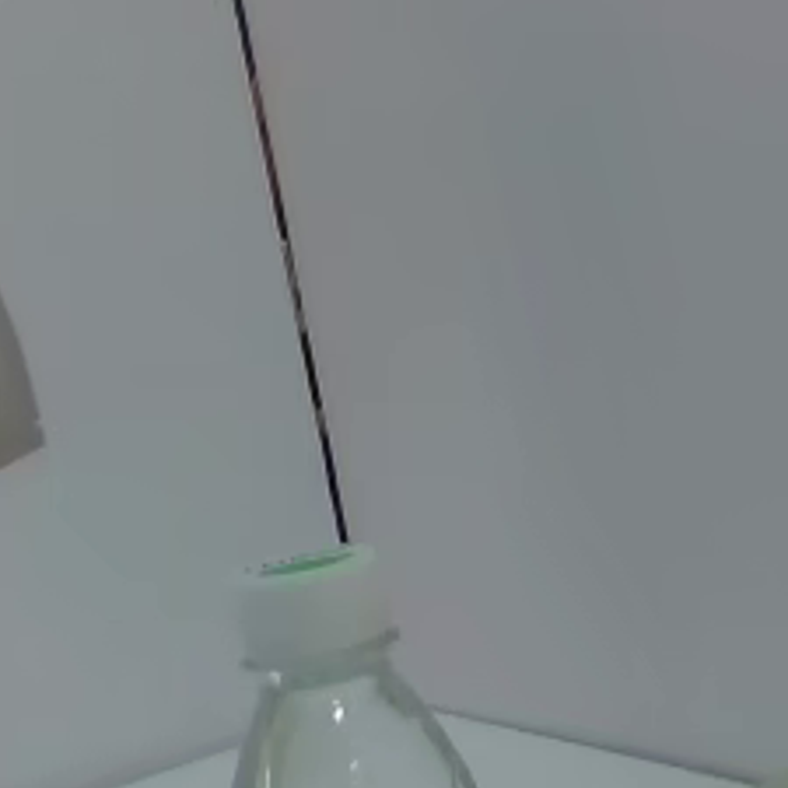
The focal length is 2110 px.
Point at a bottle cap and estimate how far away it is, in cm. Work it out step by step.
Location: (309, 607)
Edges: (239, 627), (381, 586)
Apparent size = √((381 − 239)² + (627 − 586)²) = 148 px
Actual size ≈ 3.0 cm
Distance from the camera = focal length × actual size / apparent size = 2110 × 3.0 / 148 = 42.8 cm
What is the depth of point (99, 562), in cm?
96.3
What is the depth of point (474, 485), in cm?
91.8
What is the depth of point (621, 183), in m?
0.782
